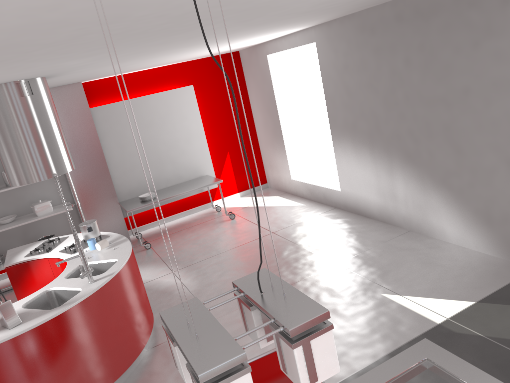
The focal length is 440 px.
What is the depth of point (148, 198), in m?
6.853
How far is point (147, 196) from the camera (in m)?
6.842
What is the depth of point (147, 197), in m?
6.848
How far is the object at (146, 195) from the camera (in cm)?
685.0
